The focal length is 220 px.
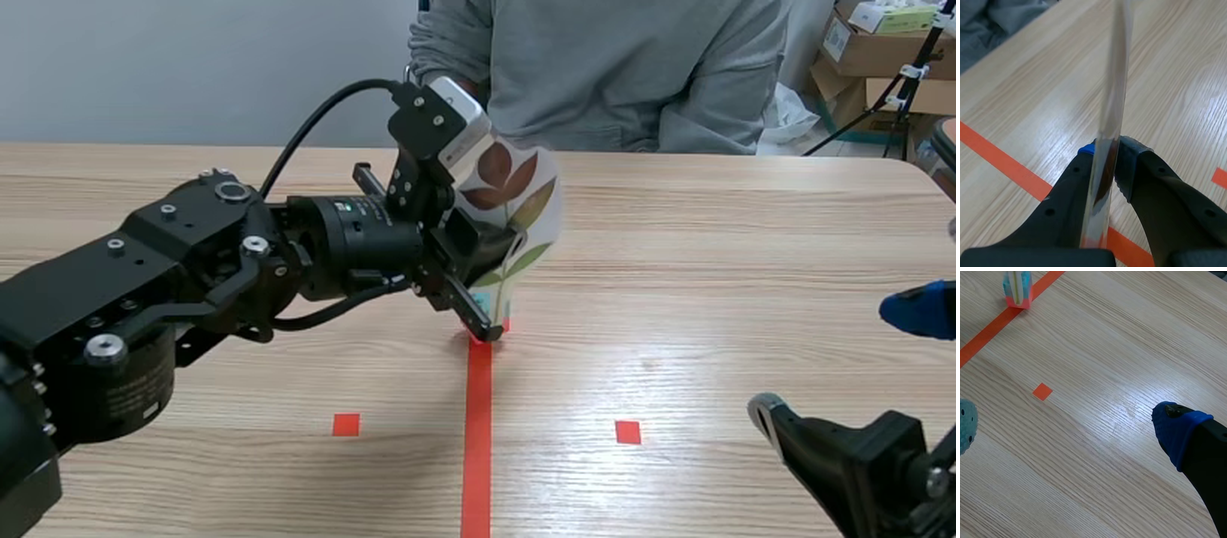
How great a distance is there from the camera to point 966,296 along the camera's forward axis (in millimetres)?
317

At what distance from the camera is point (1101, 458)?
283 mm

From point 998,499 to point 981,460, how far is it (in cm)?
4.9

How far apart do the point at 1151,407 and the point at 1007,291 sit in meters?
0.261

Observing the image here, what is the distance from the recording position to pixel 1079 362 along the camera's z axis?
320 mm

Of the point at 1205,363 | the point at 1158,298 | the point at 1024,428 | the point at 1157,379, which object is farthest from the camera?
the point at 1158,298

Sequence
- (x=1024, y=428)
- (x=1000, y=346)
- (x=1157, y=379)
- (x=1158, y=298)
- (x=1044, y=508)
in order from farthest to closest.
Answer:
(x=1158, y=298)
(x=1157, y=379)
(x=1000, y=346)
(x=1024, y=428)
(x=1044, y=508)

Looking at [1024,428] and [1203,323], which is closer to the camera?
[1024,428]

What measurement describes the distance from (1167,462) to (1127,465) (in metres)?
0.057

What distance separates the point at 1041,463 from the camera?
266mm

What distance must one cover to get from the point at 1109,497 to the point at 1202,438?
8.38 inches

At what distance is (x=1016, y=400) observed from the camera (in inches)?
11.18

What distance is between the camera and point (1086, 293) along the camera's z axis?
365 millimetres

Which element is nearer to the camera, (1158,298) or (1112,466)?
(1112,466)

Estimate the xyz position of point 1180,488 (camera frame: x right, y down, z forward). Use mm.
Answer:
(115, 112, 291)

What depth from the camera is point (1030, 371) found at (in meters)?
0.301

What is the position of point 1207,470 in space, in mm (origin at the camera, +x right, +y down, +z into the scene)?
(42, 25, 82)

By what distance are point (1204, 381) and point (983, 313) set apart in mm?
358

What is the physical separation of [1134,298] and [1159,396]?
0.606 ft

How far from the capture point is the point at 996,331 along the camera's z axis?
0.309 meters

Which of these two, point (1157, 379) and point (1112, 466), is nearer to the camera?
point (1112, 466)

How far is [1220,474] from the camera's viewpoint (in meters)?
0.075

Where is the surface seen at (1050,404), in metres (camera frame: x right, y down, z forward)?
(-0.058, 0.000, 0.291)
